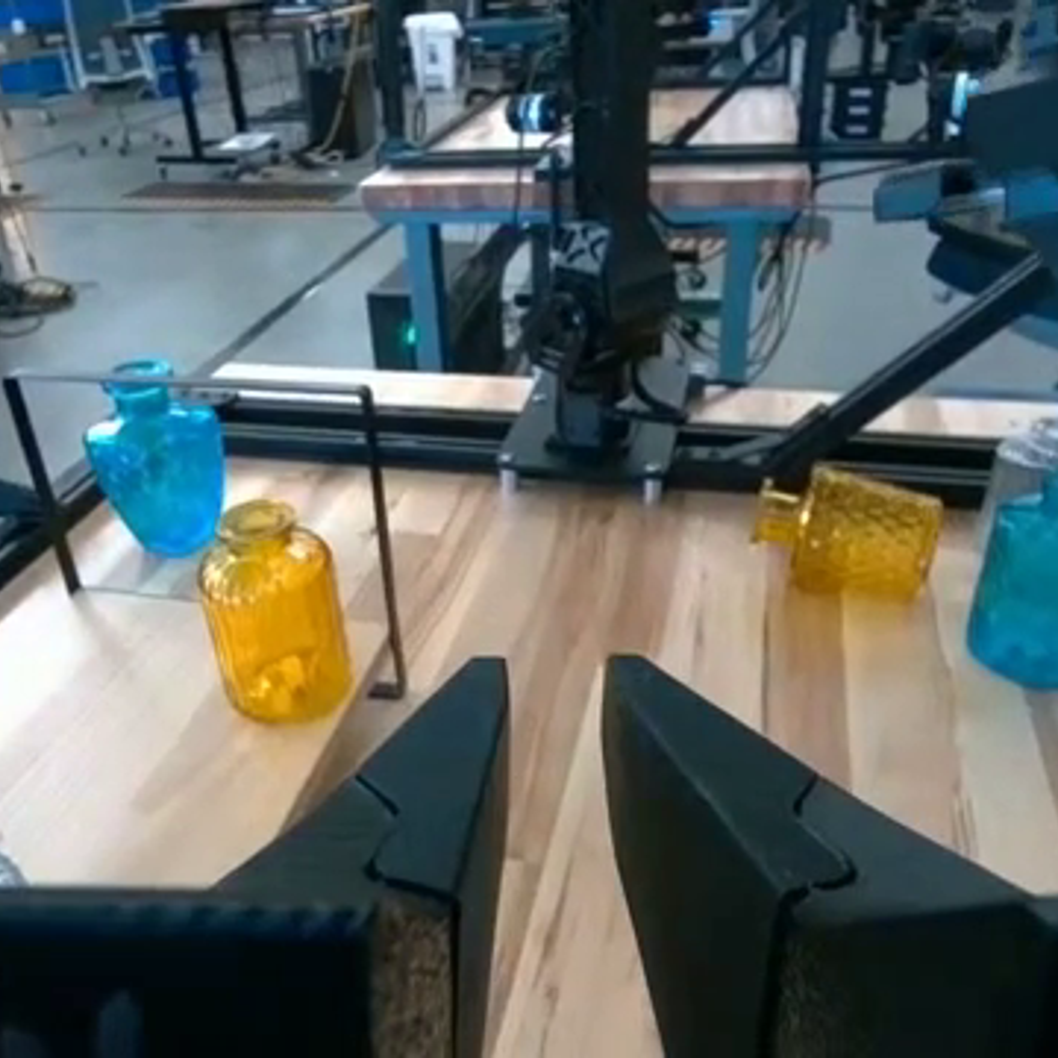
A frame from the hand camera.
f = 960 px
### If a depth map placed the yellow vase @ 268,571 at the distance where the blue vase @ 157,445 really is, would the mapped distance for the yellow vase @ 268,571 be too low or too high?
Too high

### Does the yellow vase @ 268,571 fail to be farther from the camera than the blue vase @ 157,445?
Yes

